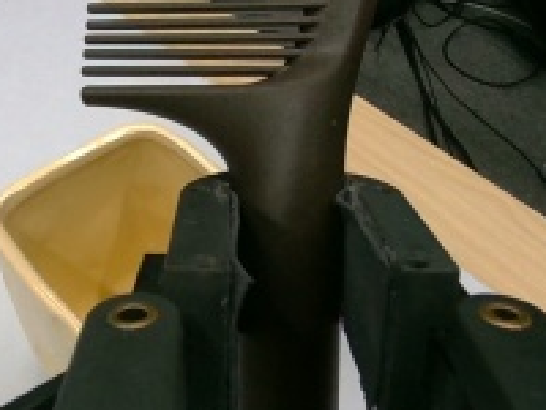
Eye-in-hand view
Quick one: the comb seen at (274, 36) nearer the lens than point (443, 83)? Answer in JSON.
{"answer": true}
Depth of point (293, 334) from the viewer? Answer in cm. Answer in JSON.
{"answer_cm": 8.9}
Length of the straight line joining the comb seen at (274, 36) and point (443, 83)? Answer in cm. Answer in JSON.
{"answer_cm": 154.3}
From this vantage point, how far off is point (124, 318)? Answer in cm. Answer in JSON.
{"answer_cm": 6.9}
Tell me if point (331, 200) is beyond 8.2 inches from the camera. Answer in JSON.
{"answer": false}
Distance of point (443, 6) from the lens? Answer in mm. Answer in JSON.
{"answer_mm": 1775}
